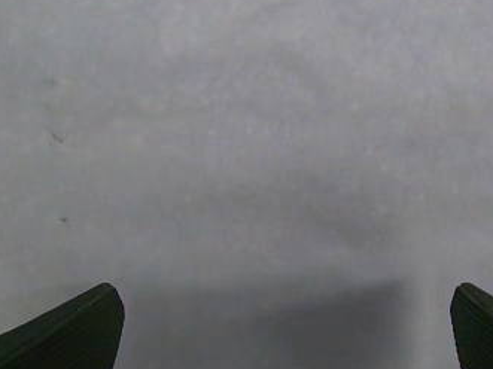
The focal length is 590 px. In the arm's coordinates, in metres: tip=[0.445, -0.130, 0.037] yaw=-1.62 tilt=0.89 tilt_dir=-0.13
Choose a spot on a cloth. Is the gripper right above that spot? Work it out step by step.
Cloth: pixel (304, 128)
Spot straight below the gripper: (279, 290)
Gap right in the image ≈ 0.008 m
Gap up in the image ≈ 0.046 m
Image right, in the arm's axes = (cos(yaw), sin(yaw)) = (cos(-1.62), sin(-1.62)) = (-0.049, -0.999)
Image up, in the arm's axes = (-sin(yaw), cos(yaw)) = (0.999, -0.049)
Move = gap right × image right + gap up × image up = 0.008 × (-0.049, -0.999) + 0.046 × (0.999, -0.049) = (0.046, -0.010) m
Goal = tip + move = (0.445, -0.130) + (0.046, -0.010) = (0.491, -0.140) m
Distance to move = √(0.046² + (-0.010)²) = 0.047 m
Lined up (within 0.02 m)? 0.047 ≥ 0.02, so no
